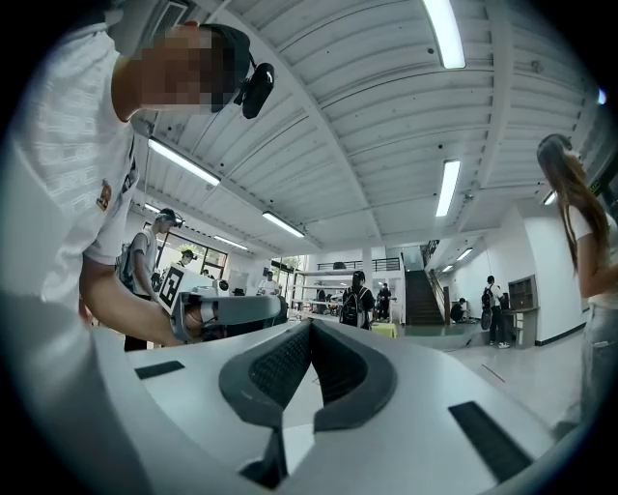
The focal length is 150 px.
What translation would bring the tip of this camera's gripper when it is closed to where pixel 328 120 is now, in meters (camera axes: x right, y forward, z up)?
(0.208, 1.246, 1.525)

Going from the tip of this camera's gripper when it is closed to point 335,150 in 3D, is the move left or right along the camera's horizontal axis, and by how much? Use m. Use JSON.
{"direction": "right", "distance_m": 0.296}

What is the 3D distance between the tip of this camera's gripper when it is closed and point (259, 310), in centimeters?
7.6

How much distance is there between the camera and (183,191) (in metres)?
2.691

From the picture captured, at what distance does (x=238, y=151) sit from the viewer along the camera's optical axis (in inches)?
72.03

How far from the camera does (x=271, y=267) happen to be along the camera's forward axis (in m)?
5.670

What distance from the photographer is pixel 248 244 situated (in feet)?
16.587

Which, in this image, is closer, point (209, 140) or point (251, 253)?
point (209, 140)

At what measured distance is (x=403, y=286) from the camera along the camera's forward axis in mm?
5346

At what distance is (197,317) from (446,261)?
705.8 cm

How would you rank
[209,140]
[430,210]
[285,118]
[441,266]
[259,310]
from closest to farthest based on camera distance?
[259,310] → [285,118] → [209,140] → [430,210] → [441,266]

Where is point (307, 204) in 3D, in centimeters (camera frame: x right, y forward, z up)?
(-7.7, 297.6, 92.3)

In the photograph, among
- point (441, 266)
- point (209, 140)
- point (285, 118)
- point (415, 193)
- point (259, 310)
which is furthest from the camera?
point (441, 266)

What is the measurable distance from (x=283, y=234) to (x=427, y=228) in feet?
13.173

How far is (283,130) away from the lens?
1527 mm

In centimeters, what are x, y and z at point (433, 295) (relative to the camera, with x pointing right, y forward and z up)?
(496.0, 477.9, -190.5)

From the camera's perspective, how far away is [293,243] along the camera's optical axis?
4.951m

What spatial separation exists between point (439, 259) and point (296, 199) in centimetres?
550.0

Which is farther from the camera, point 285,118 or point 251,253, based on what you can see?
point 251,253

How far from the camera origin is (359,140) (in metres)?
1.567

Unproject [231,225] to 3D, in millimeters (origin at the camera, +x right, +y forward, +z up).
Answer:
(-2497, 4198, 713)

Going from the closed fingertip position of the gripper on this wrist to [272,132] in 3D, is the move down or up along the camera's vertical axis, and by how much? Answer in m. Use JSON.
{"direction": "up", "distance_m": 1.551}

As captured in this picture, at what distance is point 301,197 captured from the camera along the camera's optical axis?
9.141 feet

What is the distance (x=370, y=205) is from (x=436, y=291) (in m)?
5.050

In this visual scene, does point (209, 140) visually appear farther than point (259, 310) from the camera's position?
Yes

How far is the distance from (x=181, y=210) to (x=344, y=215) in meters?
4.277

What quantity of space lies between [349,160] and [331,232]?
2447mm
